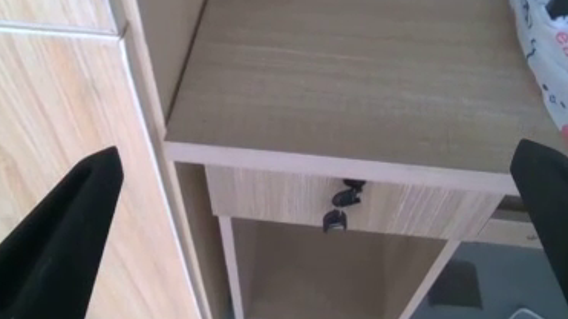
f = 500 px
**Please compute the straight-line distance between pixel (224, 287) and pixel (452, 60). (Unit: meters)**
0.584 m

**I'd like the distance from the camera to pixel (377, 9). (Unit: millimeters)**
572 mm

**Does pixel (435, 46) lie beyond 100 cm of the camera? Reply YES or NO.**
NO

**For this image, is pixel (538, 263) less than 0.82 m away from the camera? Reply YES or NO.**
NO

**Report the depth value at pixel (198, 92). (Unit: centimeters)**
48.4 cm

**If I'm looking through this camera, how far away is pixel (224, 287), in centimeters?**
91.2 cm

